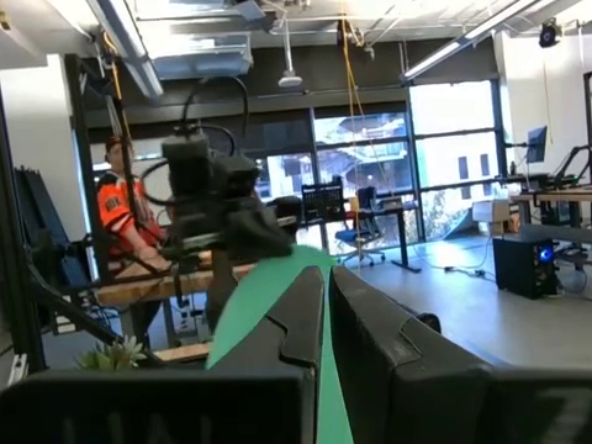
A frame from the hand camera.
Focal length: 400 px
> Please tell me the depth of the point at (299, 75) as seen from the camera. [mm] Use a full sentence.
The point at (299, 75) lies at roughly 4912 mm from the camera.
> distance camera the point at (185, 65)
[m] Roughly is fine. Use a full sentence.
From the lens, the point at (185, 65) is about 4.33 m away.
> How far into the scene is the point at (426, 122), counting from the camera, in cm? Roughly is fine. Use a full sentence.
The distance between the lens and the point at (426, 122) is 511 cm.
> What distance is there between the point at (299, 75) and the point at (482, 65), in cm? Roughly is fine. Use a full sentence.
The distance separating the point at (299, 75) and the point at (482, 65) is roughly 236 cm.
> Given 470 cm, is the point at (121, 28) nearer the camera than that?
yes
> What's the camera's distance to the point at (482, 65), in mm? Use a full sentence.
Looking through the camera, the point at (482, 65) is about 5118 mm away.
